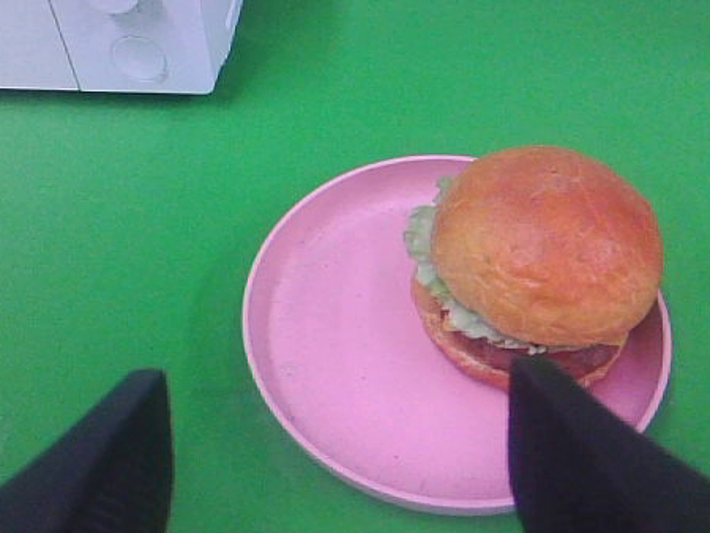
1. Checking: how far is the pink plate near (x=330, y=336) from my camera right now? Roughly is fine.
Around 42 cm.
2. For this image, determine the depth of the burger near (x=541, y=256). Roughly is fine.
Around 33 cm.
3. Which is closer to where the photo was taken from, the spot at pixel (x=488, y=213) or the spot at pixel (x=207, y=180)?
The spot at pixel (x=488, y=213).
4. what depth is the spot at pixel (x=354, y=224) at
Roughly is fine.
Around 46 cm.
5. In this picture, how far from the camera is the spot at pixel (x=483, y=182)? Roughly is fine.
Around 35 cm.
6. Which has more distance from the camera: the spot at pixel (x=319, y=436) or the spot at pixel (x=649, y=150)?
The spot at pixel (x=649, y=150).
